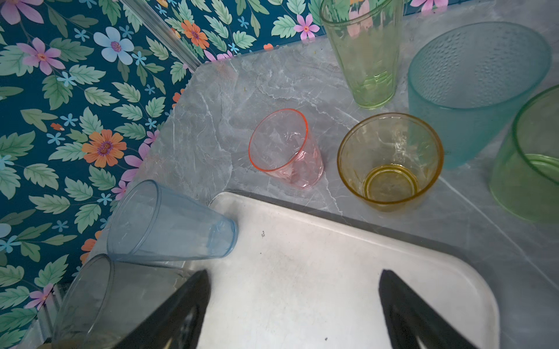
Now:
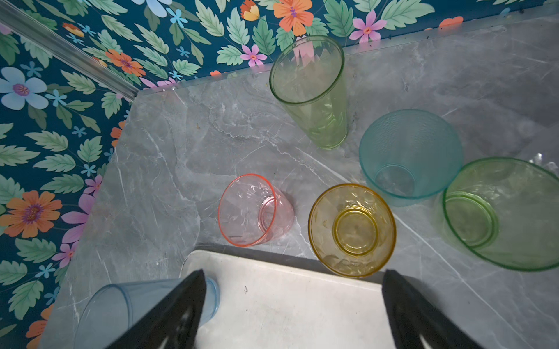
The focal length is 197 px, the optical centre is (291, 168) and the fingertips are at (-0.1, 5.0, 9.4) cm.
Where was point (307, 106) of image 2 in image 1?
[354, 26]
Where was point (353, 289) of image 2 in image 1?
[378, 248]
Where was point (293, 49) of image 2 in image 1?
out of view
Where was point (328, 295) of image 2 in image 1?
[348, 251]
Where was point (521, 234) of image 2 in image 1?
out of view
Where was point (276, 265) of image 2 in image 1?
[298, 213]
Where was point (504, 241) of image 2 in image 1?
out of view
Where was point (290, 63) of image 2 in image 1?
out of view
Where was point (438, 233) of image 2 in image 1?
[498, 199]
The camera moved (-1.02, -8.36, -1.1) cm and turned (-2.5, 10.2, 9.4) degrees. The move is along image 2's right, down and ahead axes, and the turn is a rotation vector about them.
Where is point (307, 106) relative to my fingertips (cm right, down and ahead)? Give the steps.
Same point in image 1: (354, 26)
Lens distortion: small
With the camera's turn undone = (354, 26) rotated by (2.5, -10.2, -9.4) degrees = (294, 11)
Parallax in y = 11 - 106 = -95 px
Pixels from centre = 11 - 168 = -157 px
Depth = (focal length · move down - pixels from centre · move ahead) / parallax = (197 · (-8.36) - (-157) · (-1.1)) / (-95) = (-1646.92 - 172.7) / (-95) = -1819.62 / (-95) = 19.2 cm
Right of the camera ≈ 1.6 cm
Down from the camera ≈ -5.6 cm
From the fingertips = (right, down, depth) - fingertips = (1.6, -5.6, 19.2) - (-0.1, 5.0, 9.4) = (1.7, -10.6, 9.8) cm
Would the fingertips close on that exact spot? no
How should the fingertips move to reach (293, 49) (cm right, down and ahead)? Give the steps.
Same point in image 1: out of view, so can't triangulate
Depth by eye ≈ 22.9 cm
Right of the camera ≈ 0.2 cm
Down from the camera ≈ -13.0 cm
From the fingertips = (right, down, depth) - fingertips = (0.2, -13.0, 22.9) - (-0.1, 5.0, 9.4) = (0.3, -18.0, 13.5) cm
Would the fingertips close on that exact spot? no
